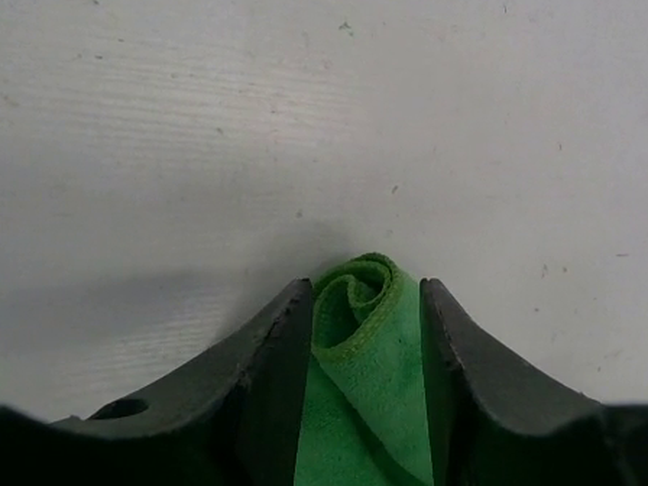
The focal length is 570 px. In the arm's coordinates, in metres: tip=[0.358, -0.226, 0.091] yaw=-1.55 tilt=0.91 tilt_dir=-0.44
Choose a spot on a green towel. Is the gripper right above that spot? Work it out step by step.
Green towel: at (365, 482)
Where the gripper would land: (271, 247)
Gap right in the picture ≈ 0.034 m
Gap up in the picture ≈ -0.097 m
Picture right, in the arm's axes = (cos(yaw), sin(yaw)) = (cos(-1.55), sin(-1.55)) = (0.021, -1.000)
Picture up, in the arm's axes = (-sin(yaw), cos(yaw)) = (1.000, 0.021)
Move = gap right × picture right + gap up × picture up = 0.034 × (0.021, -1.000) + (-0.097) × (1.000, 0.021) = (-0.096, -0.036) m
New position = tip + move = (0.358, -0.226) + (-0.096, -0.036) = (0.262, -0.262) m
Distance to move = √((-0.096)² + (-0.036)²) = 0.103 m
Lined up (within 0.02 m)? 0.103 ≥ 0.02, so no
